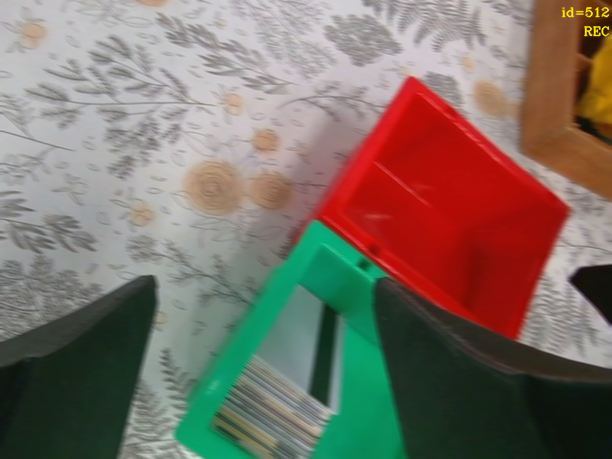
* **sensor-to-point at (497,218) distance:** 323 millimeters.
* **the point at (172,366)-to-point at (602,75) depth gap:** 154 millimeters.
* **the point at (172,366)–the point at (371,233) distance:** 168 millimeters.
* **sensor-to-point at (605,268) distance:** 266 millimeters.
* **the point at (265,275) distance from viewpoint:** 276 millimeters.
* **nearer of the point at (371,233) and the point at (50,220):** The point at (50,220).
